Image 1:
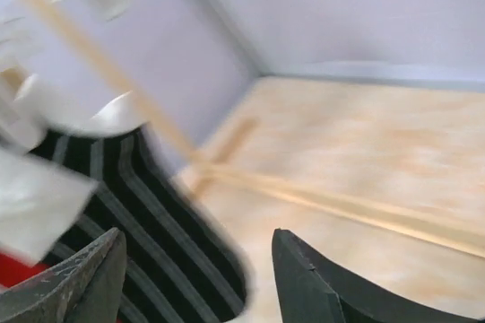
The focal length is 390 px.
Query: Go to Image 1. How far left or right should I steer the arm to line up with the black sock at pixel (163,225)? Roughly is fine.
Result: 24mm to the left
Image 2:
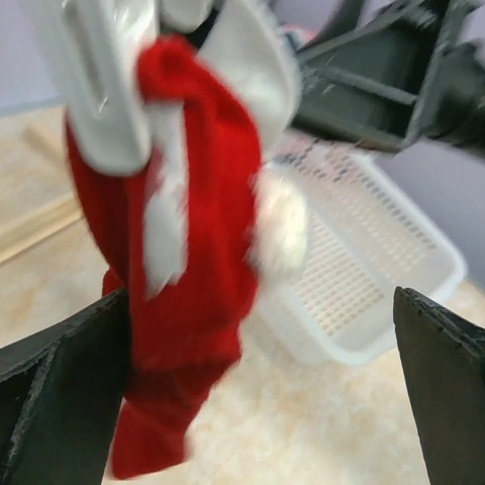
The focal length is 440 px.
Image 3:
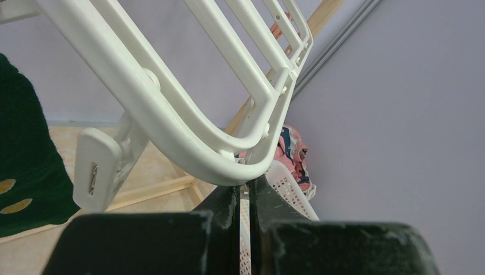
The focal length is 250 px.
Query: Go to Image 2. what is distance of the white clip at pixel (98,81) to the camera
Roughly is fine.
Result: about 83mm
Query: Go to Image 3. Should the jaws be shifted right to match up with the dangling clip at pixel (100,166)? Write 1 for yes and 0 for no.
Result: 0
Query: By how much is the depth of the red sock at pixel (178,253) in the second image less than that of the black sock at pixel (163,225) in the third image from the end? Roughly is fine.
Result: 141mm
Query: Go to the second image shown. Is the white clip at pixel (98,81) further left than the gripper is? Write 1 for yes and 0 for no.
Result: 1
